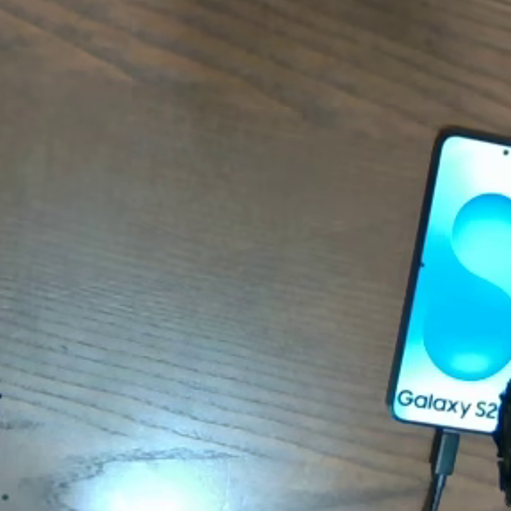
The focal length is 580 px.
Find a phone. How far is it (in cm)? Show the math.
Location: (497, 175)
Endpoints: (450, 428), (505, 138)
Apparent span = √((505 - 450)² + (428 - 138)²) = 295 px
True span ≈ 15.9 cm
Distance from the camera = focal length · true span / apparent span = 580 · 15.9 / 295 = 31.3 cm
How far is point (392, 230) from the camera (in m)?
0.311
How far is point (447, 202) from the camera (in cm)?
30.6
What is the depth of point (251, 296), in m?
0.303
